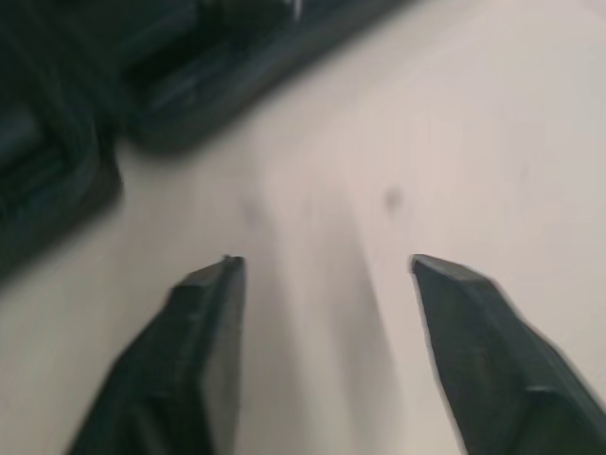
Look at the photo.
Query: Point (377,379) is how far from the camera (centimetres)? Return JSON.
Result: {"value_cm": 11.5}
Query: distance from point (363,303) to point (36,272) (centimetres)? Return JSON.
Result: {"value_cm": 10.7}
Query: From this vantage point, how far off is point (36,272) (centimetres)? Return JSON.
Result: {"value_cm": 12.0}
Query: Could you check if point (239,194) is closer to the camera than 7.5 centimeters? Return JSON.
Result: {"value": false}
Query: Can you estimate how far point (163,63) is from point (113,283) (centimetres)? Return JSON.
Result: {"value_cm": 7.7}
